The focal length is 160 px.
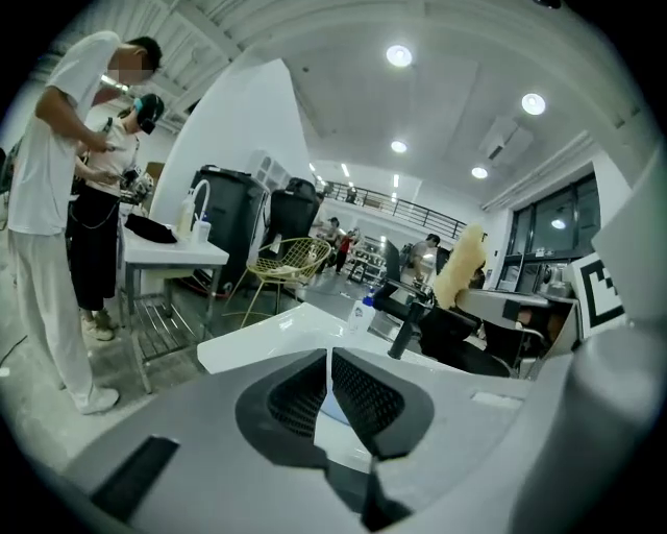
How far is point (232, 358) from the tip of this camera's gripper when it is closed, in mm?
243

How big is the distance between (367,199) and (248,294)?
6.072m

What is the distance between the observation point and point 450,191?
16.258 ft

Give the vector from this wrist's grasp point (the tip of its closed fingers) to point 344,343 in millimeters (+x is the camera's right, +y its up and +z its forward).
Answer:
(27, -165, 326)

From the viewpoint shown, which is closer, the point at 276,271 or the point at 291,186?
the point at 276,271

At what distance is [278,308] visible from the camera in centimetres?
142.2

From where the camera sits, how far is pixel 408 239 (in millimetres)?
5509

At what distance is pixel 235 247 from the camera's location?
1.200 meters

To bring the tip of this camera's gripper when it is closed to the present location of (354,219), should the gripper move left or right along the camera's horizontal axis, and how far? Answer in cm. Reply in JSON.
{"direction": "right", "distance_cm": 88.5}

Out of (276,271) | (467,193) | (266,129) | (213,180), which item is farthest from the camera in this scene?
(467,193)

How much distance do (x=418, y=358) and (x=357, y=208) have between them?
6.155 meters

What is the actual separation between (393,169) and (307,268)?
694.2cm

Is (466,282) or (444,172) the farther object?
(444,172)

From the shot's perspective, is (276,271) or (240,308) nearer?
(276,271)

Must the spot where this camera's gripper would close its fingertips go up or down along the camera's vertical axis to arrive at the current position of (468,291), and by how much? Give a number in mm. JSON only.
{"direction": "up", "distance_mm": 29}

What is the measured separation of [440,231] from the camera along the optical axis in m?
5.179

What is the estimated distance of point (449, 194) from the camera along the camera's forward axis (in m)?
5.000

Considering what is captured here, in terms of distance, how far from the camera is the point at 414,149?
4.635 metres

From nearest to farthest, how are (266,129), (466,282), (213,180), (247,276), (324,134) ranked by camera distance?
(466,282) < (213,180) < (247,276) < (266,129) < (324,134)

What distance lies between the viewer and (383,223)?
5.739m

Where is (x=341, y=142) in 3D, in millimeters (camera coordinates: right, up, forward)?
(375, 5401, 5635)

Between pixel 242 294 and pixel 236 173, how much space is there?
1.073 metres

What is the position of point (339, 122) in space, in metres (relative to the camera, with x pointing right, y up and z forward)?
(0.259, 5.646, 4.759)

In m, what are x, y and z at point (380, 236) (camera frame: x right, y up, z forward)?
(1.881, 1.284, 5.906)

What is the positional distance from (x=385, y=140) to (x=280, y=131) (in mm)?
4486

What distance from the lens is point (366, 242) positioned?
238.74 inches

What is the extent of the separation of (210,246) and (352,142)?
23.310 ft
